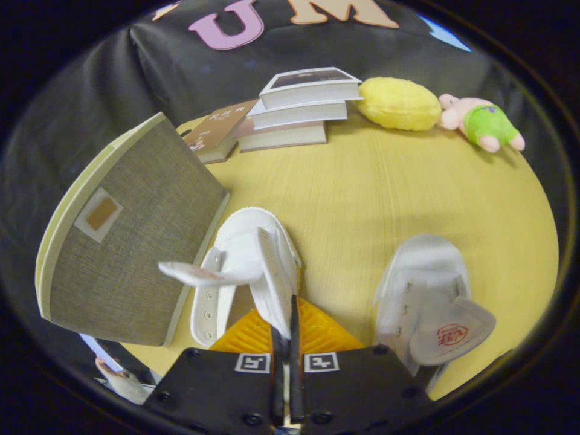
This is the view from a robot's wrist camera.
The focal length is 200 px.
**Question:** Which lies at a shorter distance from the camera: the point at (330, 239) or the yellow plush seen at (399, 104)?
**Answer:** The point at (330, 239).

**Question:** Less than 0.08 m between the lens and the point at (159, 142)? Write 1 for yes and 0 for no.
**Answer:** 0

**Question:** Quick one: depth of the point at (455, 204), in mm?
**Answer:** 190 mm.

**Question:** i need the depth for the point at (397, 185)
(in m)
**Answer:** 0.230 m.

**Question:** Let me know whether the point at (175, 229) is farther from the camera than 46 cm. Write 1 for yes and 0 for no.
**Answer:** 0

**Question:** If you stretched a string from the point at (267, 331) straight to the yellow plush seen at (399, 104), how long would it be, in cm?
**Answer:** 37.5 cm.

